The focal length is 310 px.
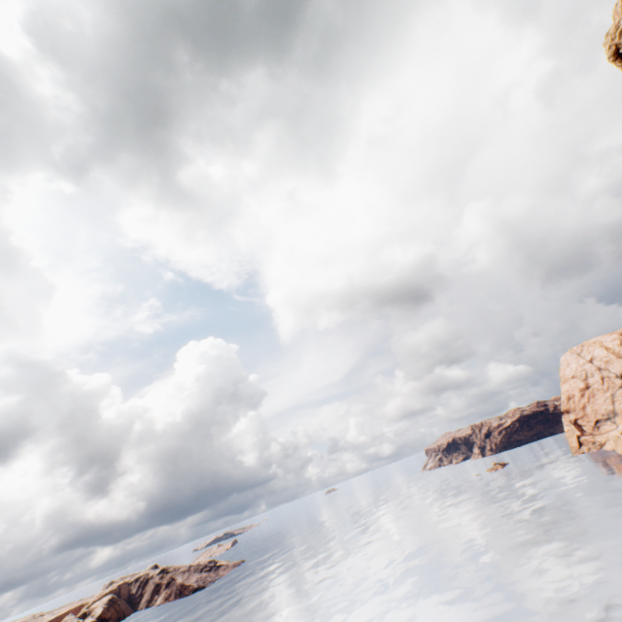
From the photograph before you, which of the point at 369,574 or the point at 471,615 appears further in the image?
the point at 369,574

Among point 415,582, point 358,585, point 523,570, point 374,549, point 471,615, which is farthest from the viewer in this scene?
point 374,549

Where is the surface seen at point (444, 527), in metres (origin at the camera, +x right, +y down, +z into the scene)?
(30.21, 48.89, 70.31)

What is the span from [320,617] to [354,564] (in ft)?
73.3

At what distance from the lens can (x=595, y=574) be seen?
1350 inches

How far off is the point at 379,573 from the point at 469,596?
23.8 metres

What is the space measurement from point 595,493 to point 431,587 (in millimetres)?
36783

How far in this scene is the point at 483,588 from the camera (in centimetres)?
3994

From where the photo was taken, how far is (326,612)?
50438 millimetres

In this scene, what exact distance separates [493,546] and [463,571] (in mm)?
8540

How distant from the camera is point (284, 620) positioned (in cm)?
5362

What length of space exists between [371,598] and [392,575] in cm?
740

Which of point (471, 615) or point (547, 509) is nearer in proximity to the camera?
point (471, 615)

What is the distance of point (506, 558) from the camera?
4541 centimetres

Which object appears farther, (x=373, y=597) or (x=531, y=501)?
(x=531, y=501)

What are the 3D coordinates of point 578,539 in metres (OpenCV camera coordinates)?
(36.94, 31.58, 42.91)

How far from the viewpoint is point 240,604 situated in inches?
2795

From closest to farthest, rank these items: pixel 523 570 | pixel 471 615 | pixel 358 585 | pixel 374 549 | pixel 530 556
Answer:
pixel 471 615, pixel 523 570, pixel 530 556, pixel 358 585, pixel 374 549

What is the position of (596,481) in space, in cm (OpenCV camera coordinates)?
(5727, 3424, 6244)

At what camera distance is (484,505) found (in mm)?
74875

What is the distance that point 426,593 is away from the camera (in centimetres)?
4438

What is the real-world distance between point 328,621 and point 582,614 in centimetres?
3457

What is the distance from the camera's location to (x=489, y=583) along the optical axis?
4053 centimetres
